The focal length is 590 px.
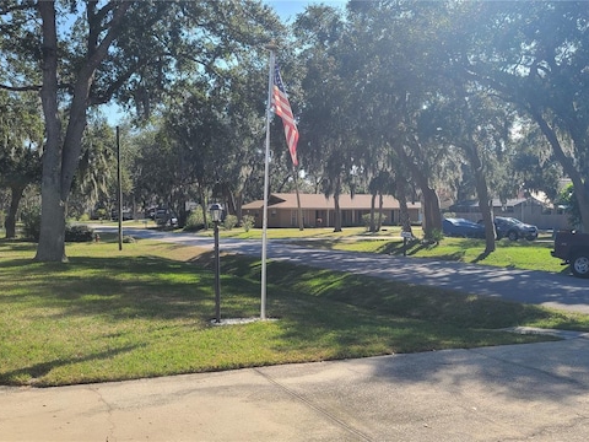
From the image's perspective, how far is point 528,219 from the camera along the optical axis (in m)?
61.4

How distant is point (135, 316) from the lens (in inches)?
381

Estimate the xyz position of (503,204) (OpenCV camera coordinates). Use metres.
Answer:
(22.09, -1.75, 63.74)

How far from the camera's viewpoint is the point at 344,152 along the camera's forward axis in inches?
1314

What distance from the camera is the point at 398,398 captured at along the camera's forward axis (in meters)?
5.62

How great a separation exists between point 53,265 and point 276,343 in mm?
11600

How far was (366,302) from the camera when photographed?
14.9m

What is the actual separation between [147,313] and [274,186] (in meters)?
69.7

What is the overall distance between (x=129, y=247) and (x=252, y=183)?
37880 millimetres

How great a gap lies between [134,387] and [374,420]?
2386 mm

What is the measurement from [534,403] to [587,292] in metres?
9.86

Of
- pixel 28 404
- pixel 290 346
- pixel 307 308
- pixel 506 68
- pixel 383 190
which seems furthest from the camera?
pixel 383 190

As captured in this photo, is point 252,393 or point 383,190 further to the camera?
point 383,190

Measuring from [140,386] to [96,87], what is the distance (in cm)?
1722

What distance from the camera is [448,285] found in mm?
15560

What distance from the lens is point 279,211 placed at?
6570 cm

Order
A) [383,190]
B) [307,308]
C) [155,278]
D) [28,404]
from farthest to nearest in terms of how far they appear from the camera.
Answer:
[383,190] > [155,278] > [307,308] > [28,404]

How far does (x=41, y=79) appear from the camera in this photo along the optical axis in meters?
20.8

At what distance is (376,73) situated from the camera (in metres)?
21.4

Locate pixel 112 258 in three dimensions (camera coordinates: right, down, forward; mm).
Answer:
(-7255, 1492, 23039)

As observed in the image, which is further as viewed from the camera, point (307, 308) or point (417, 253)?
point (417, 253)

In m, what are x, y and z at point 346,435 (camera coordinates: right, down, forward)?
(0.41, 1.69, 4.68)

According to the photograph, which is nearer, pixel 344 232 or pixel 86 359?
pixel 86 359
